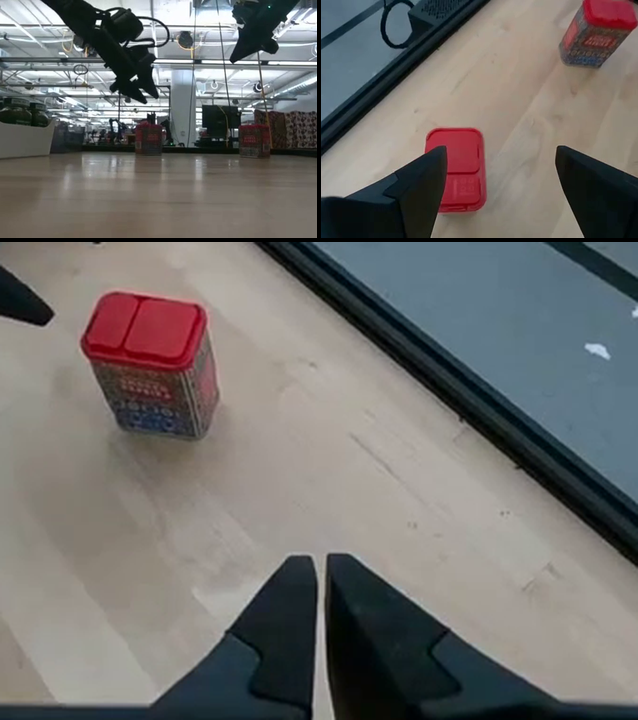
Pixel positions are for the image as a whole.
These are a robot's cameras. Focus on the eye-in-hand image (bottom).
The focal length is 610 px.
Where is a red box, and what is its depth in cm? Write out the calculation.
Location: (150, 363)
Edges: (85, 355), (213, 374)
Size in the image = √((213 − 85)² + (374 − 355)²) = 129 px
Physical size ≈ 7.6 cm
Depth = focal length × physical size / size in the image = 610 × 7.6 / 129 = 35.9 cm
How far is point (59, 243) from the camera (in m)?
0.493
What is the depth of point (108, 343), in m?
0.338
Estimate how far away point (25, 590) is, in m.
0.360
